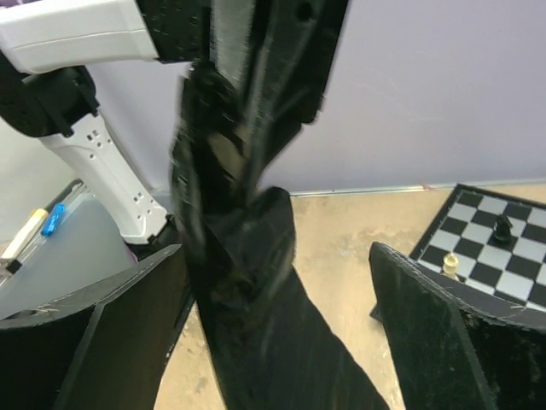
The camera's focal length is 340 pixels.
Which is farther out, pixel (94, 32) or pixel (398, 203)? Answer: Pixel (398, 203)
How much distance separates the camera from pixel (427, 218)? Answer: 23.4 inches
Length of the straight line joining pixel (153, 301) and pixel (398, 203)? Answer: 23.6 inches
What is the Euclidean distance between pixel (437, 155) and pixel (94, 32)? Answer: 23.9 inches
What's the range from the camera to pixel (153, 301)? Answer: 4.2 inches
